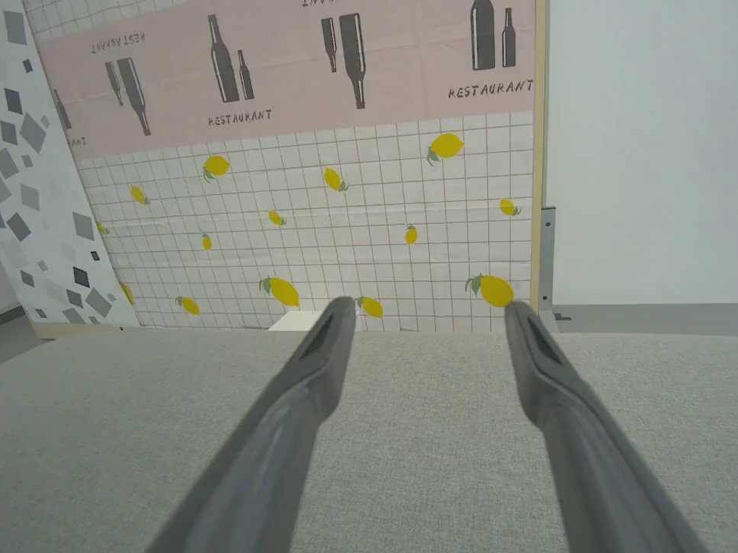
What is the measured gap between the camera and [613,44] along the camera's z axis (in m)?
0.784

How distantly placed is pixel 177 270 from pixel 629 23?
51.99 inches

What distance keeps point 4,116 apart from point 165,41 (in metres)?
0.617

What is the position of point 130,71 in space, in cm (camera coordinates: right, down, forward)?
(-57.7, -49.9, 98.3)

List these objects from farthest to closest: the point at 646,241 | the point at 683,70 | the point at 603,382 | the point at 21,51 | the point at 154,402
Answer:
the point at 21,51 → the point at 646,241 → the point at 683,70 → the point at 154,402 → the point at 603,382

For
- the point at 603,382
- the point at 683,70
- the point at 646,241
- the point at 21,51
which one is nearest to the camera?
the point at 603,382

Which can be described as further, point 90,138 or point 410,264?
point 90,138

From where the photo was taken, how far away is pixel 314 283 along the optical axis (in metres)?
1.054

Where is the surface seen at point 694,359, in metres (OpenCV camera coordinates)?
(0.318, 0.082, 0.334)

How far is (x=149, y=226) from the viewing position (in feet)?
3.787

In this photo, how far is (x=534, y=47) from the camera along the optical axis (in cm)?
69.7

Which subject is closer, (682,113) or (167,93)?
(682,113)

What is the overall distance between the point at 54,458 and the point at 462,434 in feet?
1.135

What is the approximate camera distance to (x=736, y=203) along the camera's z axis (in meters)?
0.806

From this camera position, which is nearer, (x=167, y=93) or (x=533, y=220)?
(x=533, y=220)

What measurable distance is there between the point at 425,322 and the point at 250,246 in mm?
510

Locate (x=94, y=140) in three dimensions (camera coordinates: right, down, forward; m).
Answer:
(-0.730, -0.364, 1.095)

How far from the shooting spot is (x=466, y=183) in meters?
0.828

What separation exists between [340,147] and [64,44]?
767 millimetres

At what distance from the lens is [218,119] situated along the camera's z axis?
3.147 ft

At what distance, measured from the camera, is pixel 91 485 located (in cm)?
31.3

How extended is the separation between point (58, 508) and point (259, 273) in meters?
0.825

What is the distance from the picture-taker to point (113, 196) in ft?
3.778
